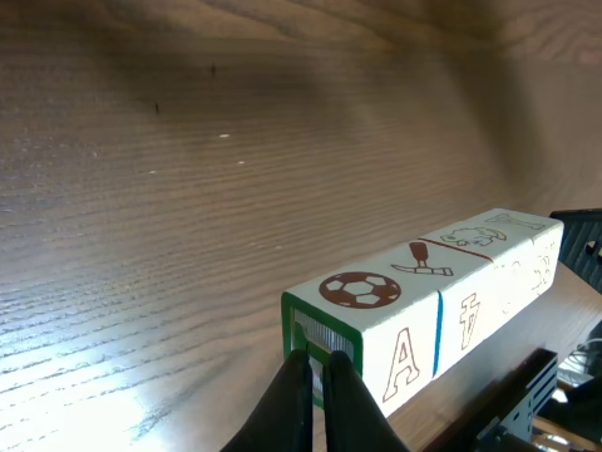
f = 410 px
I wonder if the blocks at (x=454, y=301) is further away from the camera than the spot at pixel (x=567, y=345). no
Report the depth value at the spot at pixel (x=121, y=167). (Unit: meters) approximately 0.197 m
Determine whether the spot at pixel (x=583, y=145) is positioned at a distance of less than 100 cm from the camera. yes
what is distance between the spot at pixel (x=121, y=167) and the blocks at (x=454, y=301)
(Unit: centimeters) approximately 16.3 cm
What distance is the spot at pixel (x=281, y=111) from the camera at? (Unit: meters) approximately 0.249 m
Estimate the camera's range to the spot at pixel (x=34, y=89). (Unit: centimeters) approximately 17.3 cm
